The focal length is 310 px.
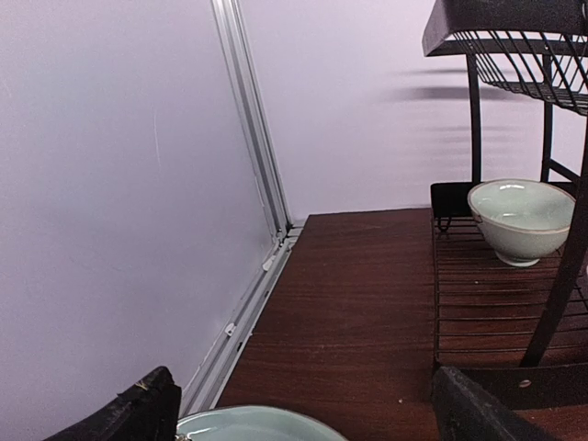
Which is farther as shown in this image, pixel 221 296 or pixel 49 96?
pixel 221 296

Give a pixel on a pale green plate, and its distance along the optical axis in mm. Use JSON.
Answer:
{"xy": [253, 424], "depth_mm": 188}

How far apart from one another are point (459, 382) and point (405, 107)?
0.412 m

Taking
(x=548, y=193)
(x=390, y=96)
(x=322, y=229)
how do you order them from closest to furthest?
(x=548, y=193), (x=390, y=96), (x=322, y=229)

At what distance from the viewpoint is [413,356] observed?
23.6cm

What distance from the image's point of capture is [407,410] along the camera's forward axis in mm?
193

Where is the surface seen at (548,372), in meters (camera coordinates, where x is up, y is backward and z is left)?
(-0.081, -0.124, -0.139)

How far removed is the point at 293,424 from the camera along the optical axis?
0.183 m

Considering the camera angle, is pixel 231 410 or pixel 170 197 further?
pixel 170 197

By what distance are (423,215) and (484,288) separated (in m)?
0.189

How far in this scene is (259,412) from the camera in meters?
0.194

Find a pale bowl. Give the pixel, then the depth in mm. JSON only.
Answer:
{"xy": [520, 219], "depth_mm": 261}

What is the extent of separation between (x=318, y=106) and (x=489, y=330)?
0.375 m

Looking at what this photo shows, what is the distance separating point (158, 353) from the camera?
0.853ft

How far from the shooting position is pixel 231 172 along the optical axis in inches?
16.71

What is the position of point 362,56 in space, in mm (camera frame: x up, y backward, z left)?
(247, -389, -85)

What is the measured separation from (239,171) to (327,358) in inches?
11.74

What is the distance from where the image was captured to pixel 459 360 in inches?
8.43

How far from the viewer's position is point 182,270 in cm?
31.1
